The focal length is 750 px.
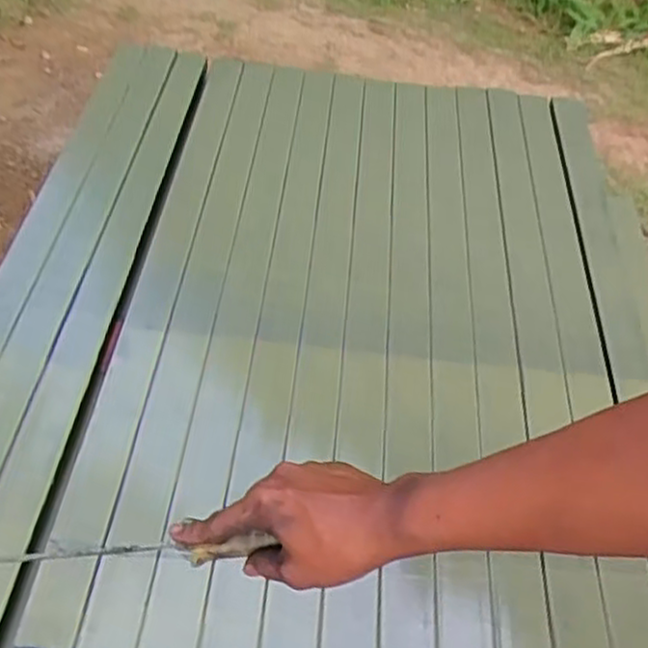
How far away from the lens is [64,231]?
1138mm

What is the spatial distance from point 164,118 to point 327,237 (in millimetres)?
456

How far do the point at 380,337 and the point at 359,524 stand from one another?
0.54m

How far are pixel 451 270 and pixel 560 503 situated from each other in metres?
0.77

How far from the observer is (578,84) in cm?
208.9

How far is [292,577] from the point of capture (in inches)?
19.40

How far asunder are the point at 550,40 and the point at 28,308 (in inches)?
69.77

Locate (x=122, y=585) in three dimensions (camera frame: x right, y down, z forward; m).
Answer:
(-0.202, 0.263, 0.742)

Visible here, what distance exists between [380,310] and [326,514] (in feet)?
1.83

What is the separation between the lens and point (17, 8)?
206.0 centimetres

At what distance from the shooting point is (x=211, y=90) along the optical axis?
1.36 m

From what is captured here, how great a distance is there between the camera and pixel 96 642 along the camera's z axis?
710 millimetres

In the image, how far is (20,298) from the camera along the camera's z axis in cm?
102.3

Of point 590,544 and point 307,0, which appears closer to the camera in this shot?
point 590,544

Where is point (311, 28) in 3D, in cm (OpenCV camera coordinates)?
(-3.6, -86.8, 221.5)

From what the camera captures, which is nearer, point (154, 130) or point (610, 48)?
point (154, 130)

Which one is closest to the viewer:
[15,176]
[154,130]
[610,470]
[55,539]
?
[610,470]

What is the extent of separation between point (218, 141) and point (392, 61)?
100.0 cm

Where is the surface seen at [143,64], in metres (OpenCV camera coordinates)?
(-0.335, -0.480, 1.384)

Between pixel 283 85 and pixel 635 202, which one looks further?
pixel 635 202

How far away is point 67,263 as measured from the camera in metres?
1.09

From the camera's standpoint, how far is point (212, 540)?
0.53 meters

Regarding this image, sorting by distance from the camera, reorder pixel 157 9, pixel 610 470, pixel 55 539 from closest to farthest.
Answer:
pixel 610 470, pixel 55 539, pixel 157 9
